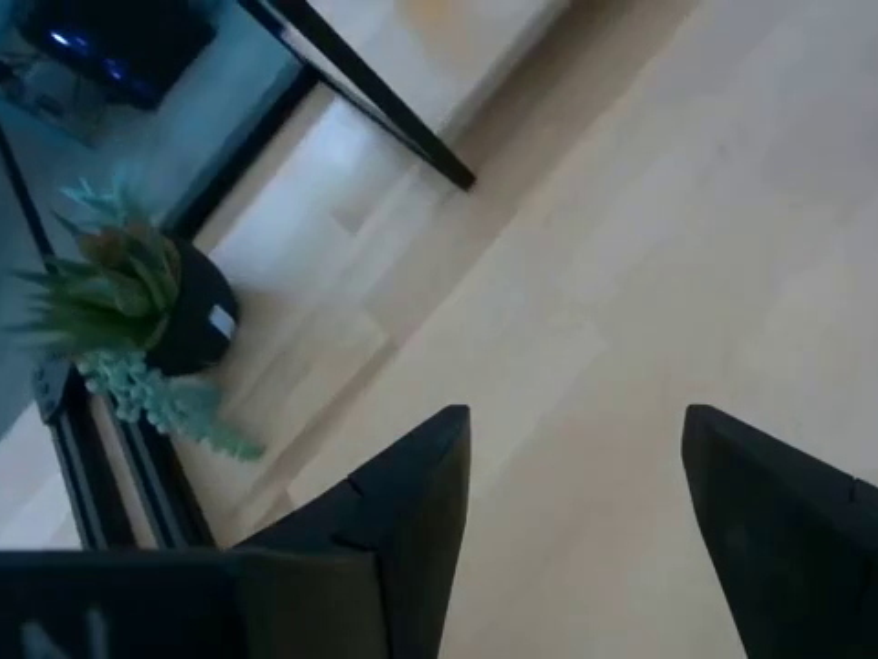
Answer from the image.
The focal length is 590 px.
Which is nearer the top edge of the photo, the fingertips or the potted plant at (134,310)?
the potted plant at (134,310)
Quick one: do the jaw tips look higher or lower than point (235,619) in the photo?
higher
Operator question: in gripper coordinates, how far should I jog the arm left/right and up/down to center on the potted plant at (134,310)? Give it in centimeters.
left by 23.1 cm, down by 4.7 cm
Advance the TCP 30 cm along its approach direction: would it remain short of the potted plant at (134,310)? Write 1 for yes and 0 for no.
0
